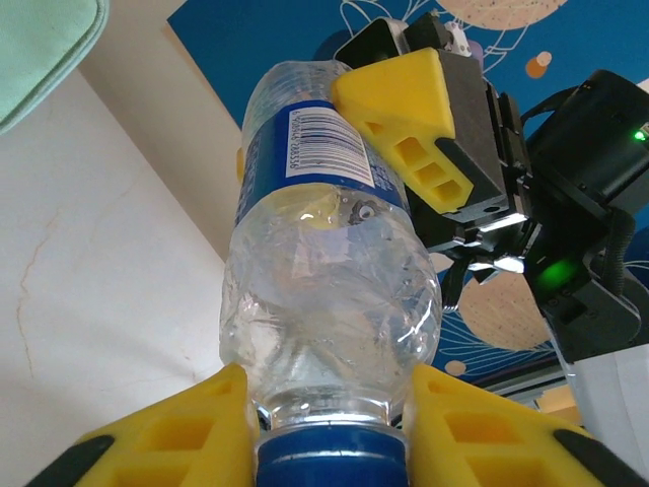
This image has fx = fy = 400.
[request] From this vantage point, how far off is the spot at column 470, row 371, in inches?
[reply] Maybe 27.9 inches.
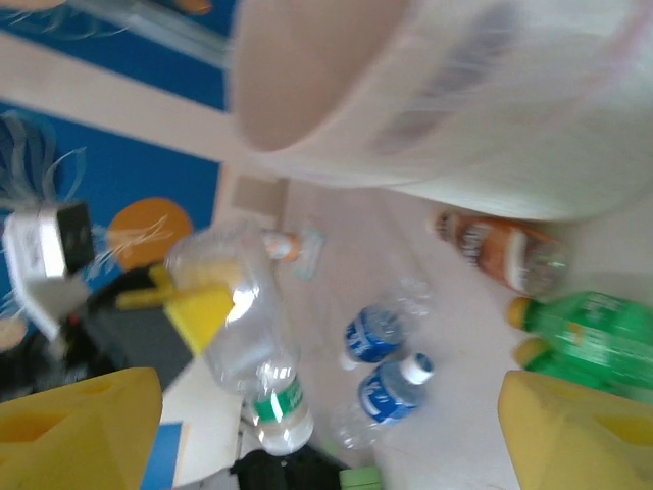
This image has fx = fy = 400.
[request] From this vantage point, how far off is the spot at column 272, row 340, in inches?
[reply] Maybe 9.8 inches.
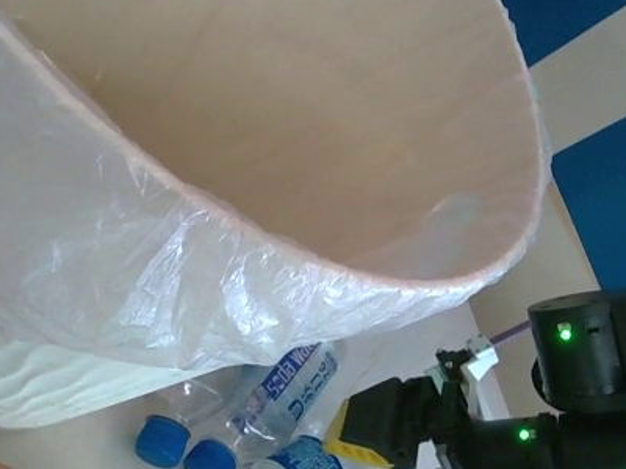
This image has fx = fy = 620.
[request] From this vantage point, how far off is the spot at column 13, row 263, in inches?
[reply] Maybe 5.1 inches.
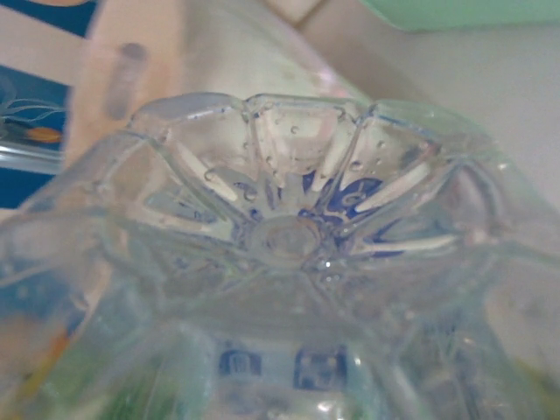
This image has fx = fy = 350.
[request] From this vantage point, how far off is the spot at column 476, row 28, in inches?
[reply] Maybe 13.8 inches.
